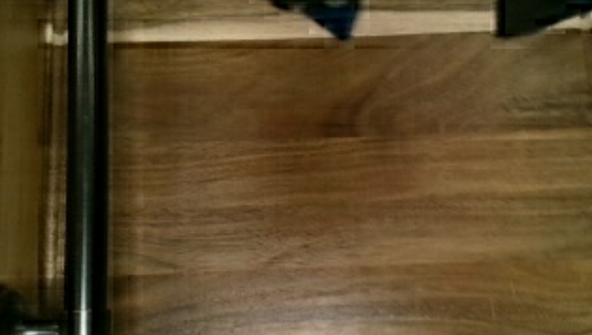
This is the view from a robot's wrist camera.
- The thin black bar handle near (85, 147) or the brown cutting board near (355, 204), which one's closer?
- The thin black bar handle.
- Please compute the straight-line distance between the thin black bar handle near (85, 147) and the brown cutting board near (355, 204). Measure in mm.
- Approximately 168 mm.
- Give me the range from the camera to the surface at (185, 128). Measure in mm.
- Approximately 392 mm.
- What's the distance from my viewpoint to the surface at (509, 95), in mm?
- Approximately 397 mm.
